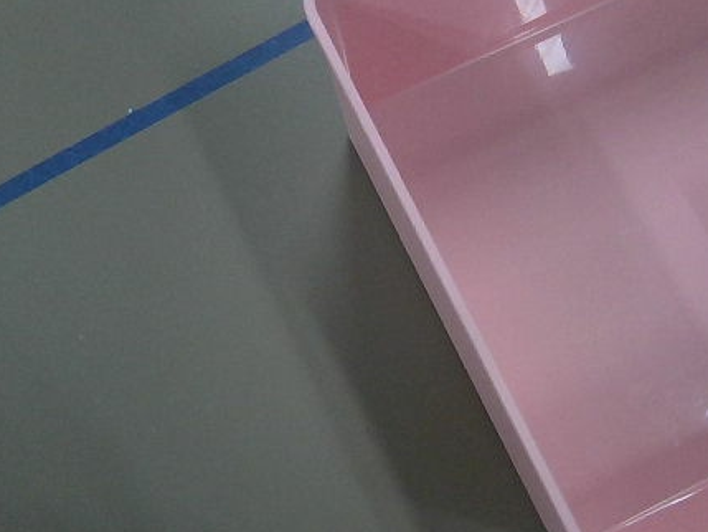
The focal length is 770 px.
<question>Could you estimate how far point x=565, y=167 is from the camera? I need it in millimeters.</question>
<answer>approximately 360 millimetres</answer>
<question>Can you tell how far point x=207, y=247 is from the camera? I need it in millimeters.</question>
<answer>approximately 360 millimetres</answer>
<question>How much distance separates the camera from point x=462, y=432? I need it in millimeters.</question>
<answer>approximately 337 millimetres</answer>
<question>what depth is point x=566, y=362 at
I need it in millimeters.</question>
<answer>approximately 340 millimetres</answer>
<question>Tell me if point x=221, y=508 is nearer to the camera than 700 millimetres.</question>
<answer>yes</answer>
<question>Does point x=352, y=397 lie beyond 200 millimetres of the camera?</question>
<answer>yes</answer>
